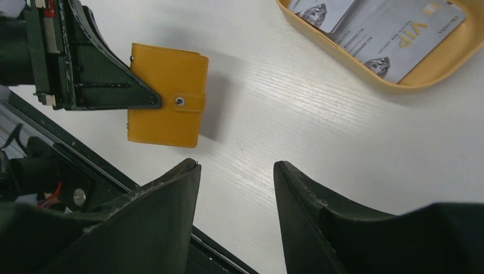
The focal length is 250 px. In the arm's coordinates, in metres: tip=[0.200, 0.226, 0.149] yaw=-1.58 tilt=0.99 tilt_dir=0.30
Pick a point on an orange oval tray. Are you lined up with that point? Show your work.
Orange oval tray: pixel (451, 54)
Going straight down, the gripper lands at: (289, 157)
Error right in the picture ≈ 0.148 m
Error up in the picture ≈ 0.095 m
Picture right, in the arm's axes = (cos(yaw), sin(yaw)) = (cos(-1.58), sin(-1.58)) = (-0.009, -1.000)
Picture up, in the arm's axes = (-sin(yaw), cos(yaw)) = (1.000, -0.009)
Move = error right · picture right + error up · picture up = 0.148 · (-0.009, -1.000) + 0.095 · (1.000, -0.009) = (0.094, -0.149) m
Target = tip + move = (0.200, 0.226) + (0.094, -0.149) = (0.294, 0.077) m
Length of the move = √(0.094² + (-0.149)²) = 0.176 m
Lined up (within 0.02 m)? 0.176 ≥ 0.02, so no
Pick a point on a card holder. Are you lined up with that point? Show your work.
Card holder: pixel (166, 94)
Going straight down, the gripper lands at: (289, 157)
Error right in the picture ≈ -0.115 m
Error up in the picture ≈ 0.067 m
Picture right, in the arm's axes = (cos(yaw), sin(yaw)) = (cos(-1.58), sin(-1.58)) = (-0.009, -1.000)
Picture up, in the arm's axes = (-sin(yaw), cos(yaw)) = (1.000, -0.009)
Move = error right · picture right + error up · picture up = -0.115 · (-0.009, -1.000) + 0.067 · (1.000, -0.009) = (0.068, 0.114) m
Target = tip + move = (0.200, 0.226) + (0.068, 0.114) = (0.268, 0.340) m
Length of the move = √(0.068² + 0.114²) = 0.133 m
Lined up (within 0.02 m)? 0.133 ≥ 0.02, so no
